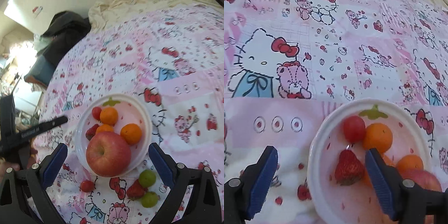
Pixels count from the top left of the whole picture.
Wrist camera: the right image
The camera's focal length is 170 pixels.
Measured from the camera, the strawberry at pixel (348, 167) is 184mm away.
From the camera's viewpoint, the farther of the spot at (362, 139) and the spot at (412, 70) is the spot at (412, 70).
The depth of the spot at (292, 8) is 271mm.
